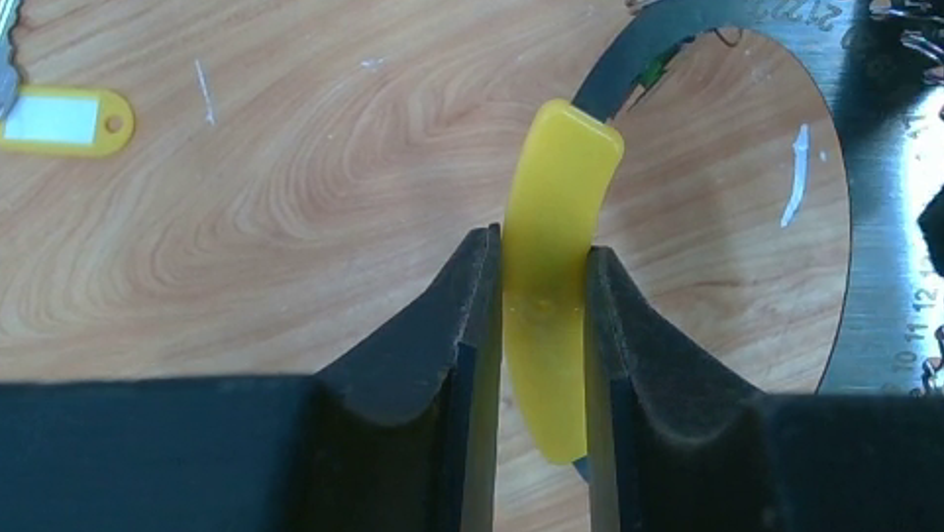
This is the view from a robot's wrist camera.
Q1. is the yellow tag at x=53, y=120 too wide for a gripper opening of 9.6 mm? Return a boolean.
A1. True

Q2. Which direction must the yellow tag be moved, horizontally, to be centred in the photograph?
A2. right

